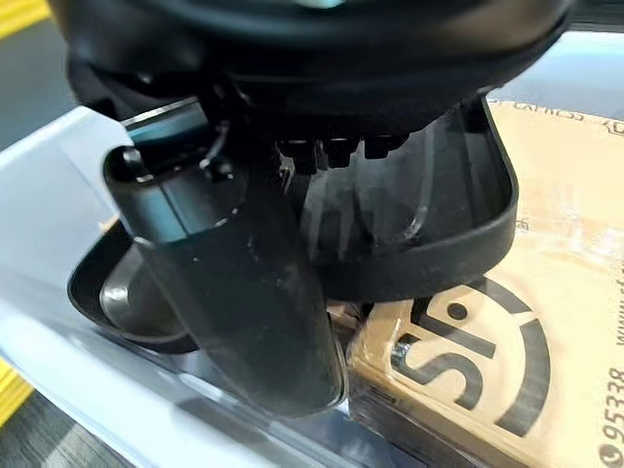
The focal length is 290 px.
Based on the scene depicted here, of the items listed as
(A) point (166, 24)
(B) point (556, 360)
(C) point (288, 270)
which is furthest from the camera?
(B) point (556, 360)

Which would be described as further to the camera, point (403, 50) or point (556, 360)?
point (556, 360)

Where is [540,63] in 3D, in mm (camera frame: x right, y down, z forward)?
(208, -162, 267)

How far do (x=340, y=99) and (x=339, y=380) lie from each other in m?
0.082

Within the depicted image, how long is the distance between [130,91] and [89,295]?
0.728 ft

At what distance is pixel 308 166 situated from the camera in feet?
0.355

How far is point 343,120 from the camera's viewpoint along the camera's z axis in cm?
6.4

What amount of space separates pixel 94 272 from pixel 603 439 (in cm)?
29.8

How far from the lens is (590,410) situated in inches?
4.14

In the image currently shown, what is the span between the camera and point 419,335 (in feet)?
0.442

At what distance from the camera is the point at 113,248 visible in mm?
237

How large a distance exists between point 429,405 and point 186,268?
0.362 ft

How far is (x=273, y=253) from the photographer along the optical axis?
2.43 inches

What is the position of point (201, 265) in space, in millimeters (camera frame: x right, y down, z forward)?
(-21, 4, 56)

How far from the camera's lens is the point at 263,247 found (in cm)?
6.0

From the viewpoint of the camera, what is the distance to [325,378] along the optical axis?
0.087m

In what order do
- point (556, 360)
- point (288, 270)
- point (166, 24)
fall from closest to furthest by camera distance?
point (166, 24)
point (288, 270)
point (556, 360)

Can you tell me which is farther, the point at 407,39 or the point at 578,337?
the point at 578,337

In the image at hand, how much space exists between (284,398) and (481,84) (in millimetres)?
86

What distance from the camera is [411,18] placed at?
0.041 m

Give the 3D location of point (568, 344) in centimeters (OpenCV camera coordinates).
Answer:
(10.6, 4.2, 12.1)

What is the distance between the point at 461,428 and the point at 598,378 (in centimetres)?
5.6

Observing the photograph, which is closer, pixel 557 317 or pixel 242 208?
pixel 242 208
